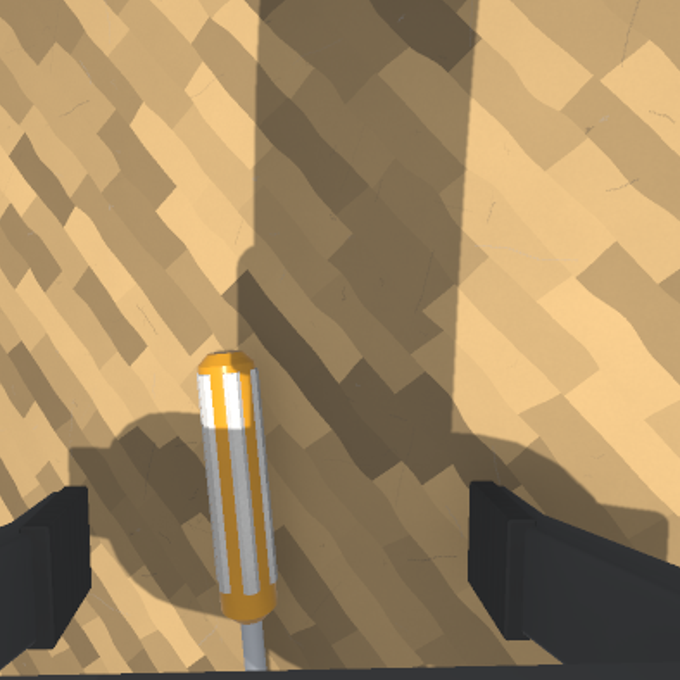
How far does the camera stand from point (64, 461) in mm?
170

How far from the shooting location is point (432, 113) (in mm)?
126

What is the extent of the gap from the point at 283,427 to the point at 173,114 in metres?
0.10

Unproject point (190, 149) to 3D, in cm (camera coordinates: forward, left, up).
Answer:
(14.5, 4.4, 5.5)

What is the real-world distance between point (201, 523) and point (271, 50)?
137 millimetres

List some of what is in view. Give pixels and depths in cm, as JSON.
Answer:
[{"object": "screwdriver", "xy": [239, 494], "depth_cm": 13.2}]

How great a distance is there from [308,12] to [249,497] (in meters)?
0.13

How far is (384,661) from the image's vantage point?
0.14m

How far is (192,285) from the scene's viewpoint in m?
0.15

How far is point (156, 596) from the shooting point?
163 millimetres

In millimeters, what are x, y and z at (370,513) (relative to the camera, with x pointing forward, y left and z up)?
(139, -7, -46)

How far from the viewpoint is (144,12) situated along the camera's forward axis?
0.15 m

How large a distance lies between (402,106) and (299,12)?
1.51 inches

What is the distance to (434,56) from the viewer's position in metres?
0.12

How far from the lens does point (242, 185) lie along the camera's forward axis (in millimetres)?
142
